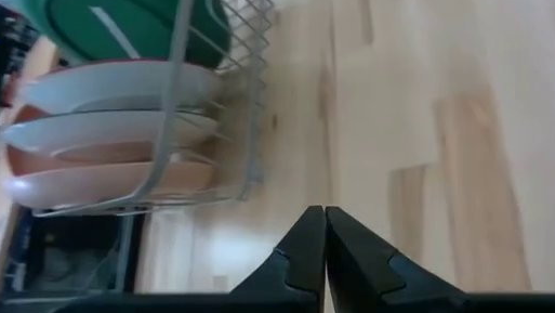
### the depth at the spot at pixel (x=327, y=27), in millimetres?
375 millimetres

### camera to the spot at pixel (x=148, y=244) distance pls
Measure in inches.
20.3 inches

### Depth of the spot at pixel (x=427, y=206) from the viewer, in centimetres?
25.1 centimetres

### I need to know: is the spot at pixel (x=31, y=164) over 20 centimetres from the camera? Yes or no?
yes

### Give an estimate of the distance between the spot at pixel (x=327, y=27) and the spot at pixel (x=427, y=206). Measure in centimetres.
22.2 centimetres

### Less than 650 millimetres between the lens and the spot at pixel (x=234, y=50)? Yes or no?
yes

